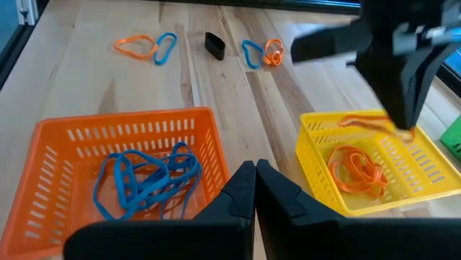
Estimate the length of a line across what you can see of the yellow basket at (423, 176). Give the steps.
Actual size ≈ 15.3 cm
Opposite edges: (301, 165), (445, 159)
Size in pixels = √((445 - 301)² + (165 - 159)²) = 144 px
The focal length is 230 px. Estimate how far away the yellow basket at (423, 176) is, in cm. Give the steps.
Depth = focal length · actual size / size in pixels = 230 · 15.3 / 144 = 24.4 cm
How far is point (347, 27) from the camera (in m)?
0.151
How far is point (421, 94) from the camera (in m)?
0.194
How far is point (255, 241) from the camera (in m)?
0.222
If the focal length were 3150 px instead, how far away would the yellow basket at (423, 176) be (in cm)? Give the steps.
Depth = focal length · actual size / size in pixels = 3150 · 15.3 / 144 = 334.7 cm
